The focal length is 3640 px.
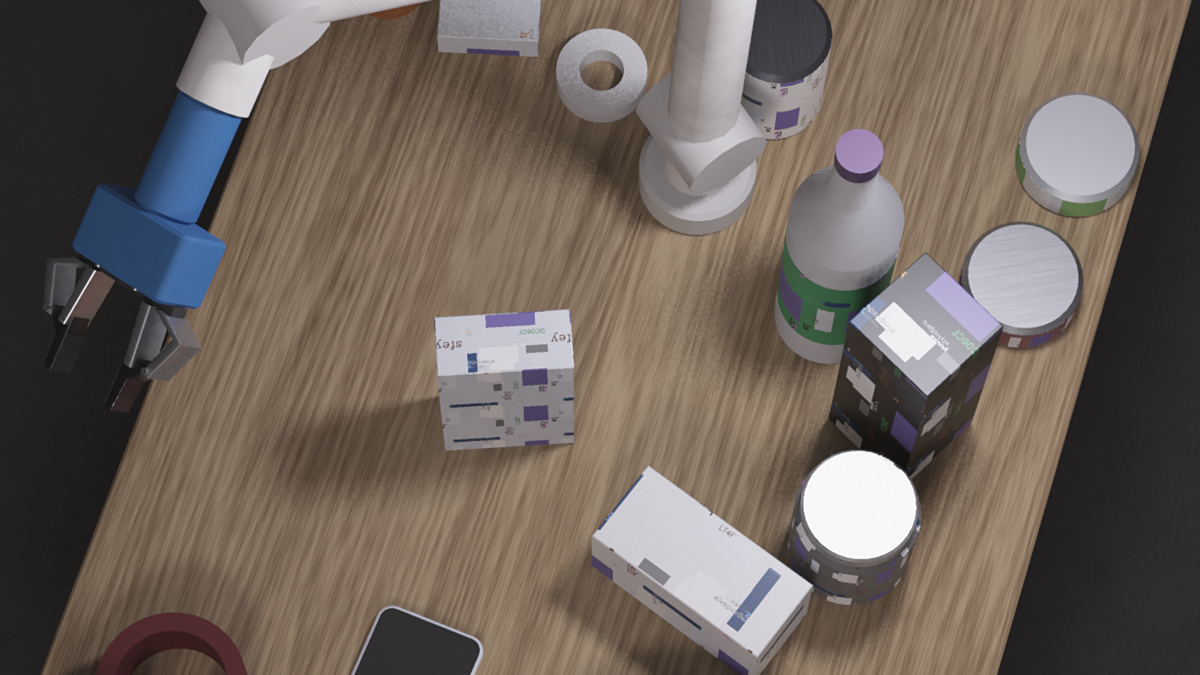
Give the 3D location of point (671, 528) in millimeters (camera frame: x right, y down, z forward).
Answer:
(48, 128, 2437)

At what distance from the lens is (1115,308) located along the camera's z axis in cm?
330.5

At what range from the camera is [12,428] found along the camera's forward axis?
3260 mm

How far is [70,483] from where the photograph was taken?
3244mm

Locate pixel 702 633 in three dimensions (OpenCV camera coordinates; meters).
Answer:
(0.069, 0.200, 2.454)

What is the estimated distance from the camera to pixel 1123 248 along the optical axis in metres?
3.324

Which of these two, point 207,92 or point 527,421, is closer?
point 207,92

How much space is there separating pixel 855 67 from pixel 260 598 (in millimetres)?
577

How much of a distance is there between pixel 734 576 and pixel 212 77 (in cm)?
51.2

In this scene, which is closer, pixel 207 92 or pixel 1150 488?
pixel 207 92

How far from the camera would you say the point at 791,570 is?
2.428 meters

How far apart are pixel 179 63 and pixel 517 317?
1070mm

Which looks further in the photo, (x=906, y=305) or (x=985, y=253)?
(x=985, y=253)

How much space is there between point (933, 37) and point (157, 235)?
2.270ft

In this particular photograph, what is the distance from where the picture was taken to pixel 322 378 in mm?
2549

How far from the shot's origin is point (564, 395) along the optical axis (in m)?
2.434

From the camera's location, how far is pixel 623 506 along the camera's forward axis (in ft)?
8.012
